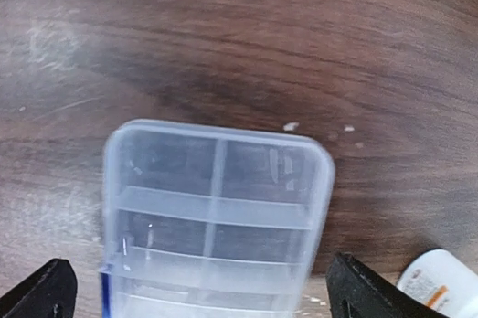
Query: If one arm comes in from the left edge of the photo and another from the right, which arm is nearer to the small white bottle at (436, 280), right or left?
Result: right
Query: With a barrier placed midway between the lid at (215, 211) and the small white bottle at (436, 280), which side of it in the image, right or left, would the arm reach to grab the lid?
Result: left
